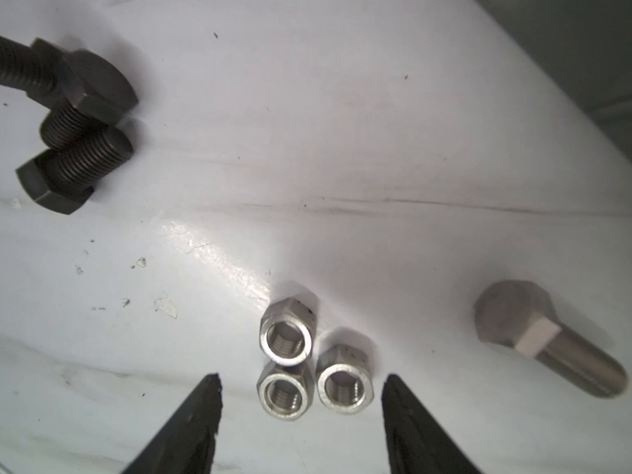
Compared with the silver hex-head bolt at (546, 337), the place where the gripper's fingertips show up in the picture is lower.
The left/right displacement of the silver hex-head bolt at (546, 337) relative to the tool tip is 3.1 in right.
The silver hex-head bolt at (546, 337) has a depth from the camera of 3.5 in.
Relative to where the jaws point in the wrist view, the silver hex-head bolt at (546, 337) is 0.8 in up.
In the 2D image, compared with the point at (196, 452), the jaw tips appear higher.
